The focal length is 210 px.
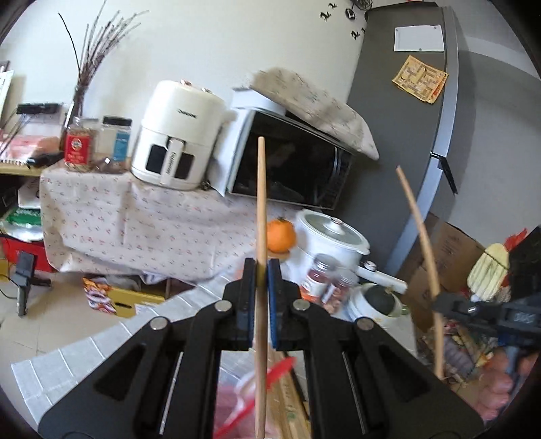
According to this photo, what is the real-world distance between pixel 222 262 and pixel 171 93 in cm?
53.7

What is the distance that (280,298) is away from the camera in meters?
0.079

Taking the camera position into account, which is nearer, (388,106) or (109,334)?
(109,334)

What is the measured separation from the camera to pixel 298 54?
763mm

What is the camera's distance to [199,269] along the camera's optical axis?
2.027 feet

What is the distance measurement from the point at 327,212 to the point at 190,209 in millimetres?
683

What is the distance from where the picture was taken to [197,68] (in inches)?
24.96

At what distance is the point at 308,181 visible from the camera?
2.278ft

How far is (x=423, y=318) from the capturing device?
82.4 centimetres

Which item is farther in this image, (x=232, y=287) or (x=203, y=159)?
(x=203, y=159)

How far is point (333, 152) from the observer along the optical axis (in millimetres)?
676

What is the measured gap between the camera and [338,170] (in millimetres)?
716

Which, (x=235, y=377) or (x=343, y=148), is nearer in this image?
(x=235, y=377)

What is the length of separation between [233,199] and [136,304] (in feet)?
1.450

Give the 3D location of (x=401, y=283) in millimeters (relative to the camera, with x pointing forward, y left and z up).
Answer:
(519, -441, -223)

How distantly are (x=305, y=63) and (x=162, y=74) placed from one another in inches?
25.76

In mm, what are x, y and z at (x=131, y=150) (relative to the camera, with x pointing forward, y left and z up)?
(498, 376, 181)
